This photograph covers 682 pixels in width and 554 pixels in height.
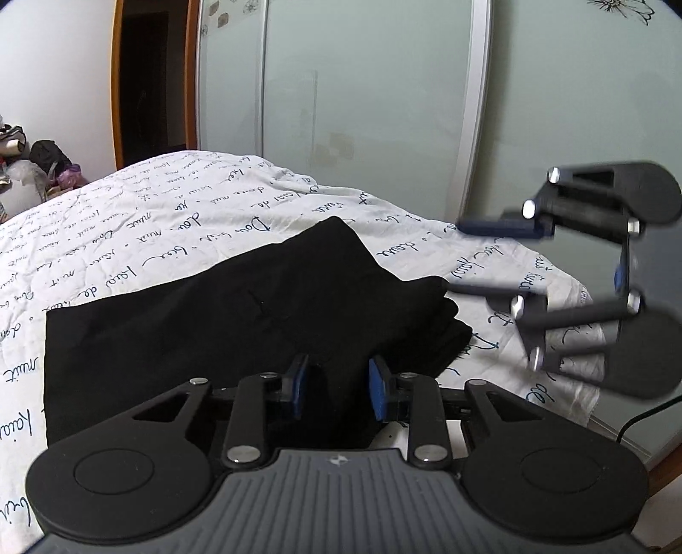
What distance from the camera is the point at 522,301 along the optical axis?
136 mm

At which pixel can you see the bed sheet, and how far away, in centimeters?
(170,230), 34.9 centimeters

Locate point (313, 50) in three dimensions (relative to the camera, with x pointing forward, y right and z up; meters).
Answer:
(0.685, -0.072, 0.622)

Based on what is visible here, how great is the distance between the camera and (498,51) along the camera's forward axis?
0.414m

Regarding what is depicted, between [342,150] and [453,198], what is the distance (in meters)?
0.316

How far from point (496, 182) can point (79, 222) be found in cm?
74.8

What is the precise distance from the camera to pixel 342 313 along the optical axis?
0.693 feet

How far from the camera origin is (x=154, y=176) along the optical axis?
549mm

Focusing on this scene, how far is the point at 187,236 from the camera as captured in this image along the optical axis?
1.103 feet

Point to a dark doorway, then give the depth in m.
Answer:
(149, 85), 2.284 m

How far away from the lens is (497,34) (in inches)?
15.62

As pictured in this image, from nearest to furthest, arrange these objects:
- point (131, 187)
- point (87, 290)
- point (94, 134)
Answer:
1. point (87, 290)
2. point (131, 187)
3. point (94, 134)

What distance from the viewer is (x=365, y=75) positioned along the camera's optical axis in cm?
61.2

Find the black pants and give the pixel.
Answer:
(239, 307)

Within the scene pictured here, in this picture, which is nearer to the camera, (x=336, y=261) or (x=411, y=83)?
(x=336, y=261)

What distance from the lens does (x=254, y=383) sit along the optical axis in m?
0.094

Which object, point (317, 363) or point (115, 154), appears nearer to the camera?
point (317, 363)

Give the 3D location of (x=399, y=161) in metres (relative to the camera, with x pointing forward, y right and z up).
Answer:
(0.642, 0.126, 0.261)

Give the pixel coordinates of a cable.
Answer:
(647,414)

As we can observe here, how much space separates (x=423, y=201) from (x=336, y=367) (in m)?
0.546

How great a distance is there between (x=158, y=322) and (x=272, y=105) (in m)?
0.913
